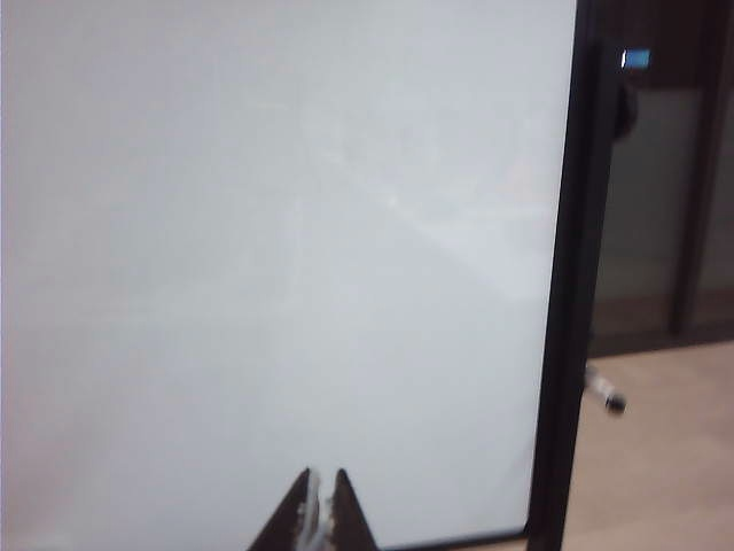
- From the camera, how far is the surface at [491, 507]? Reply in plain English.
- Estimated at 54.8 cm.
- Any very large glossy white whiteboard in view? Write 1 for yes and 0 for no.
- 1
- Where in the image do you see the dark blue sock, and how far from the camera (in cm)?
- I can't answer that: there isn't a dark blue sock in the photo.
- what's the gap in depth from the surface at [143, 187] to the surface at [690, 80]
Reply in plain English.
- About 174.4 cm further away.
